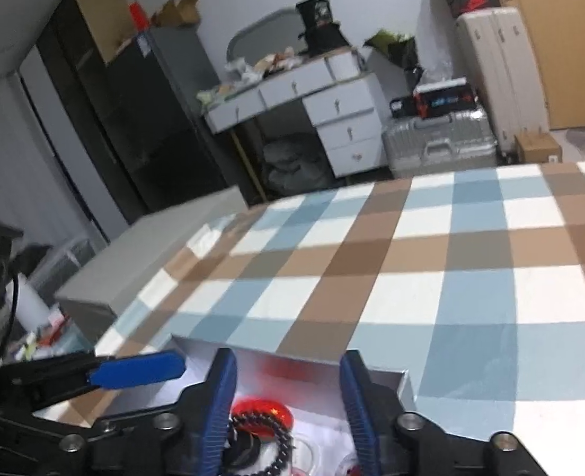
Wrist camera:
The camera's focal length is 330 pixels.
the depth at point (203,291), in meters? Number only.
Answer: 0.422
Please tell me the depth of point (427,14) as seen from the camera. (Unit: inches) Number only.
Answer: 56.0
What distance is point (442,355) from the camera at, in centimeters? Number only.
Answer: 19.4
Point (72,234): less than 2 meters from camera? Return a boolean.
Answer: False
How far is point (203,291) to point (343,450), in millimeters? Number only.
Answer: 306
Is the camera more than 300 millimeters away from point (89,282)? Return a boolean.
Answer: True
